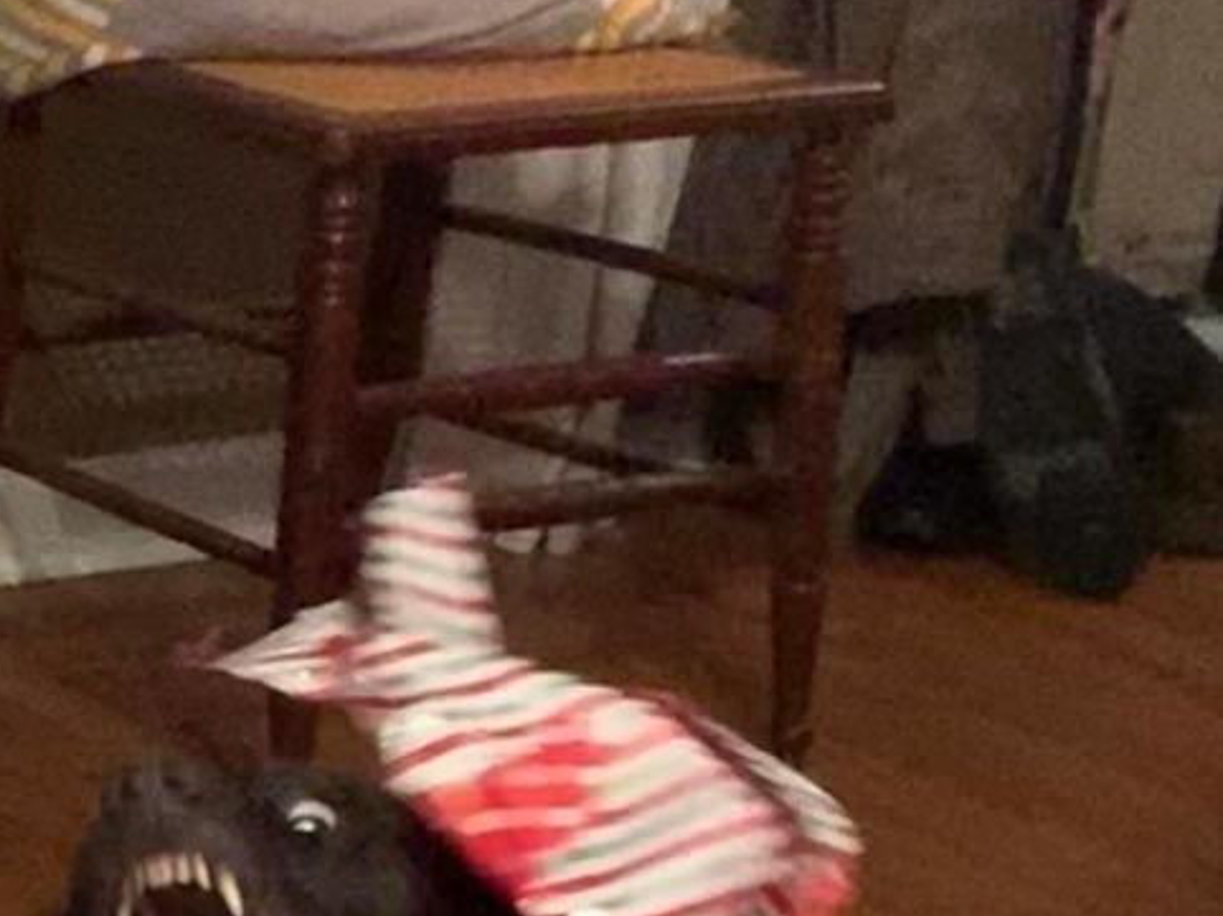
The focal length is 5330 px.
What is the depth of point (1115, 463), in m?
3.884
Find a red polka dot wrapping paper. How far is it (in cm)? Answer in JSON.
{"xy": [650, 858], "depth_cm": 184.0}
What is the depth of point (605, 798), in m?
1.838
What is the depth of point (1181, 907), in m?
3.246
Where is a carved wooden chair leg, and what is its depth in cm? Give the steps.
Pixel: (805, 437)
Edges: (792, 757), (820, 140)
Size in pixels = sqrt((820 - 792)^2 + (757 - 140)^2) = 618 px
True size ≈ 38.6 cm
Distance = focal length * true size / size in pixels = 5330 * 38.6 / 618 = 332.9 cm
